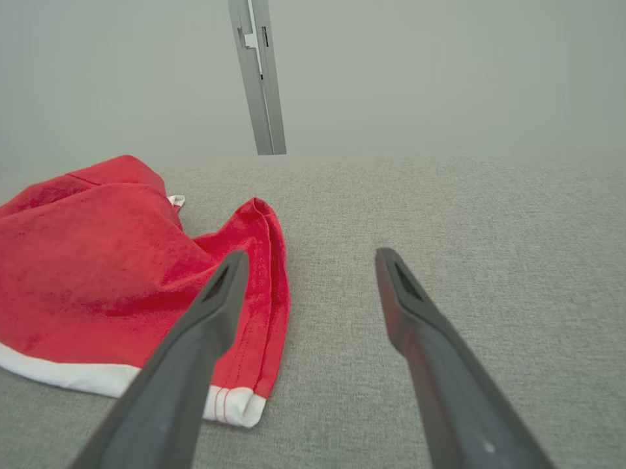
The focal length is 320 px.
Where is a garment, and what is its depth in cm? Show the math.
Pixel: (66, 282)
Edges: (85, 390), (137, 159)
Apparent size = √((137 − 85)² + (390 − 159)²) = 237 px
Physical size ≈ 15.8 cm
Distance = focal length × physical size / apparent size = 320 × 15.8 / 237 = 21.3 cm
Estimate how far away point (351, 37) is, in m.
0.605
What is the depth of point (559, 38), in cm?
55.4
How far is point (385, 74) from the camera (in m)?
0.635
